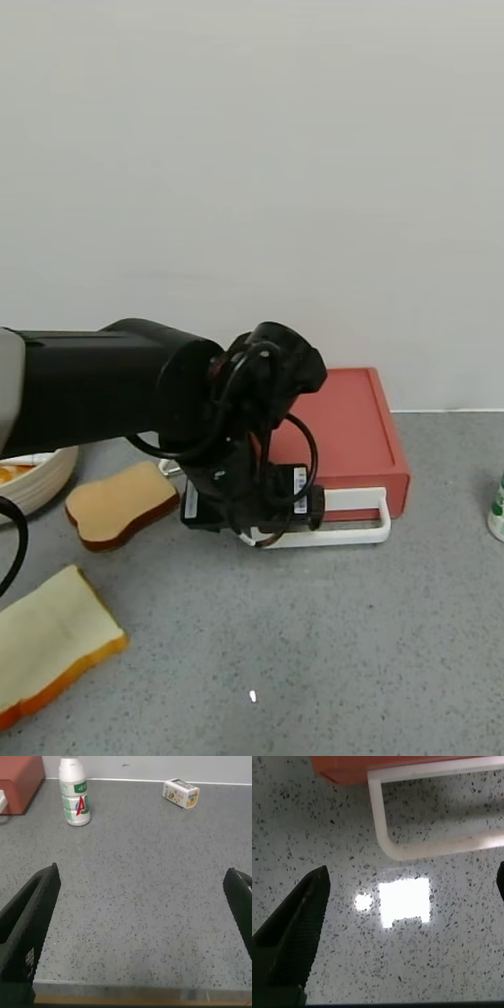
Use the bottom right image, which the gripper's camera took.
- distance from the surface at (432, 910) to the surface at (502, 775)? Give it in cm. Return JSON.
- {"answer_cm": 12.6}
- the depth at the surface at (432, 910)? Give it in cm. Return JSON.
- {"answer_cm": 20.5}
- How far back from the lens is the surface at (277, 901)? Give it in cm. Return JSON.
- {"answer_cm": 19.6}
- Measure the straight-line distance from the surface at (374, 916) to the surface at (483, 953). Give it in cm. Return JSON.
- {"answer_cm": 12.1}
